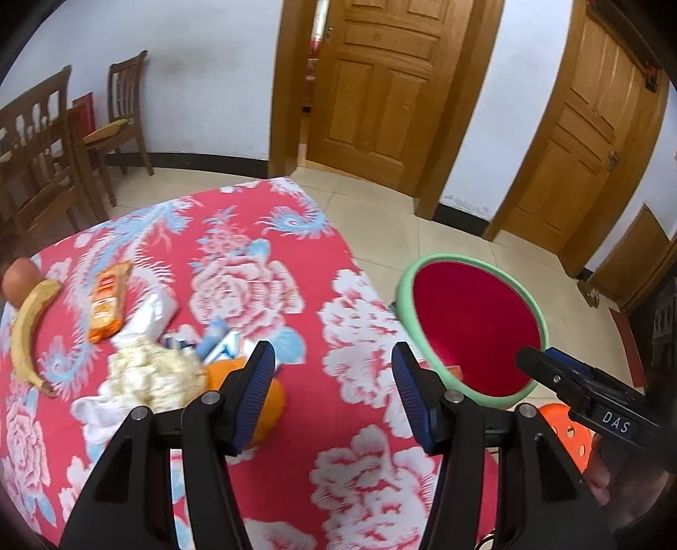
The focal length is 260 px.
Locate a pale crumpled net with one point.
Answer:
(152,377)

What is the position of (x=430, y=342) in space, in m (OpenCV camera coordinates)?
(0.199, 0.130, 0.519)

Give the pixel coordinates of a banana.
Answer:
[28, 330]

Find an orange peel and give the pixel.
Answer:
(271, 402)

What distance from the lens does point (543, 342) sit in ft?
0.928

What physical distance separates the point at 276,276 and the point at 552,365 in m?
0.263

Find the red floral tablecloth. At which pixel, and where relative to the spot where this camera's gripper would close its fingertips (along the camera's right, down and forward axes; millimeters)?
(262, 292), offset (-75, -23, 126)

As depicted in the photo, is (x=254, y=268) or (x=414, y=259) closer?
(x=254, y=268)

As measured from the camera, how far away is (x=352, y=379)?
0.212 metres

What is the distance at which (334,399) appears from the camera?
0.649 feet

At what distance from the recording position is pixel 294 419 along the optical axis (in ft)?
0.595

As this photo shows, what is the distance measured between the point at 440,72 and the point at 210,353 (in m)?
1.530

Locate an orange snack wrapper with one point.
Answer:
(108,307)

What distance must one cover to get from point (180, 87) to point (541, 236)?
262.9cm

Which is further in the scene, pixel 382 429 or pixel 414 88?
pixel 414 88

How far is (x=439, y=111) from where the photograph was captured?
43.99 inches

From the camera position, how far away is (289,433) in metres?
0.174

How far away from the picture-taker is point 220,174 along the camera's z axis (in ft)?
4.710

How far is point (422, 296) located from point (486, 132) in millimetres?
1105

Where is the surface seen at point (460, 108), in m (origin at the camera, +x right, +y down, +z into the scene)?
(0.581, -0.809, 0.920)

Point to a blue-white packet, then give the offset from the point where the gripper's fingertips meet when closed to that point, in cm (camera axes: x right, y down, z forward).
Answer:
[222,345], offset (-9.1, 1.7, 6.1)

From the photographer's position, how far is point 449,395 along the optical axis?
0.074 meters

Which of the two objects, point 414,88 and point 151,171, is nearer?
point 414,88
